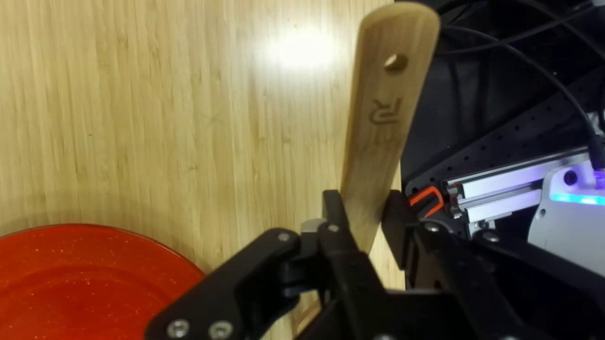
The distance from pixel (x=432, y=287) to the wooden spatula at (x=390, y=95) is 6.2 cm.
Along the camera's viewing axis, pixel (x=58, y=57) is 27.3 cm out.
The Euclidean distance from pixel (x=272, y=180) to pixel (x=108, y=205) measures 13.6 cm.
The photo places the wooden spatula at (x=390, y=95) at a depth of 11.5 cm.
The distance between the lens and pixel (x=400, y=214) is 14.5 cm.
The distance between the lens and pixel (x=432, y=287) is 10.6 cm.
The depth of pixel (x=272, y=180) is 30.8 cm.
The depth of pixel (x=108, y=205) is 28.5 cm.
